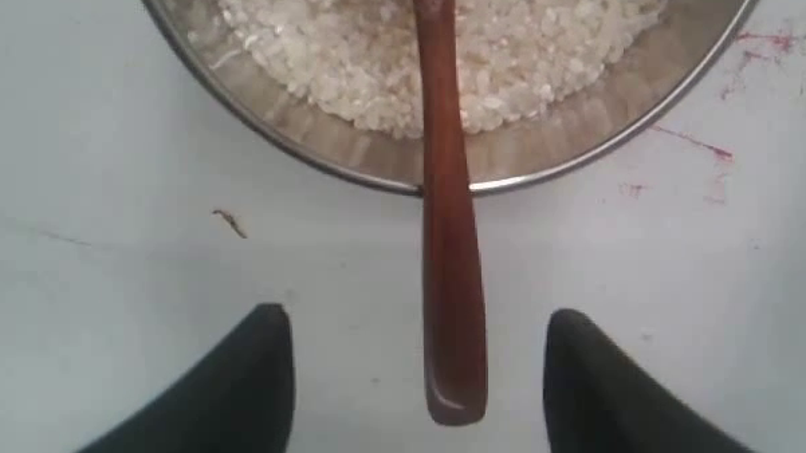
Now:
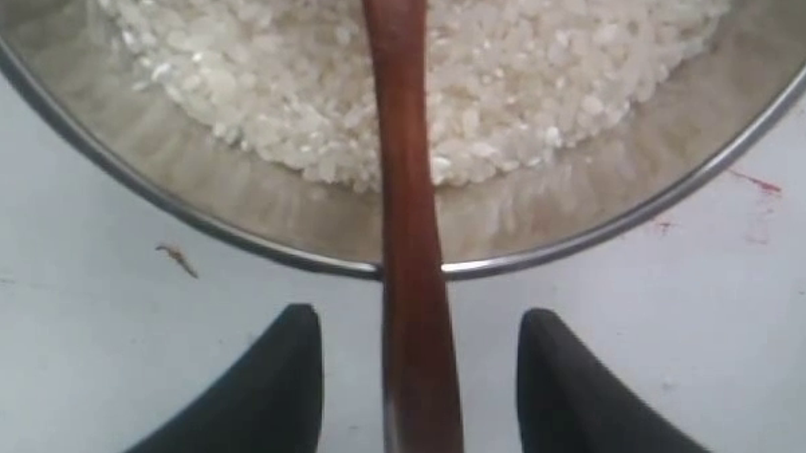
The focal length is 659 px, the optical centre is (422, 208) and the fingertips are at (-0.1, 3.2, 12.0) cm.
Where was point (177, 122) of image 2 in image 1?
[261, 81]
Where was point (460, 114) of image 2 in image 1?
[475, 75]
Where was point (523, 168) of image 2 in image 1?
[523, 119]
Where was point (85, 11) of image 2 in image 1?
out of view
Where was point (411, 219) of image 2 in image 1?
[446, 140]
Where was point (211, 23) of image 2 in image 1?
[288, 4]
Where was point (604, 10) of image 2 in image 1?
out of view
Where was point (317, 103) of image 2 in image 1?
[365, 66]
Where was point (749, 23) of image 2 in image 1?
out of view
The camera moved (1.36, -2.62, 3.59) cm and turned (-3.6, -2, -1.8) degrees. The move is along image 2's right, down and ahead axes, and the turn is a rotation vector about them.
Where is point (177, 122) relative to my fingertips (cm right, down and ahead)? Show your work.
In image 1: (261, 81)
Lens distortion: small
With the camera's turn undone = (261, 81) rotated by (3.6, 2, 1.8) degrees = (288, 34)
Shift in x = 288 - 177 = 111 px
Pixels from centre = 288 - 422 = -134 px
Depth = (focal length × move right - pixels from centre × move ahead) / shift = (659 × 1.36 - (-134) × 3.59) / 111 = (896.24 - (-481.06)) / 111 = 1377.3 / 111 = 12.4 cm
Right of the camera = (x - centre x) × depth / focal length = (177 - 422) × 12.4 / 659 = -4.6 cm
Down from the camera = (y - centre y) × depth / focal length = (122 - 208) × 12.4 / 659 = -1.6 cm
Offset = (right, down, depth) - fingertips = (-4.6, -1.6, 12.4) - (-0.1, 3.2, 12.0) = (-4.5, -4.8, 0.4) cm
If I closed now, would that point be between the fingertips? no
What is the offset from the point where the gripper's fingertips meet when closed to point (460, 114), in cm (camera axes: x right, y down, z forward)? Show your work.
In image 1: (475, 75)
Lens distortion: small
With the camera's turn undone = (475, 75) rotated by (3.6, 2, 1.8) degrees = (504, 33)
Shift in y = 33 - 114 = -81 px
Pixels from centre = 33 - 208 = -175 px
Depth = (focal length × move down - pixels from centre × move ahead) / shift = (659 × (-2.62) - (-175) × 3.59) / (-81) = (-1726.58 - (-628.25)) / (-81) = -1098.33 / (-81) = 13.6 cm
Right of the camera = (x - centre x) × depth / focal length = (460 - 422) × 13.6 / 659 = 0.8 cm
Down from the camera = (y - centre y) × depth / focal length = (114 - 208) × 13.6 / 659 = -1.9 cm
Offset = (right, down, depth) - fingertips = (0.8, -1.9, 13.6) - (-0.1, 3.2, 12.0) = (0.9, -5.1, 1.6) cm
If I closed now, would that point be between the fingertips? no
